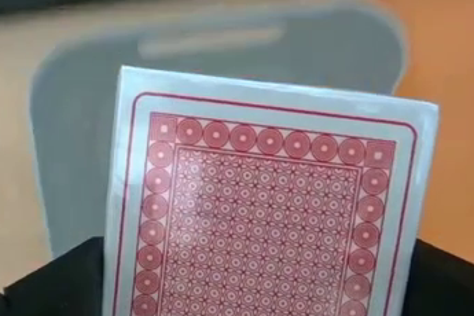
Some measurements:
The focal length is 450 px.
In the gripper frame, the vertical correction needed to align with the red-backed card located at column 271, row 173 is 1.0 inches up.
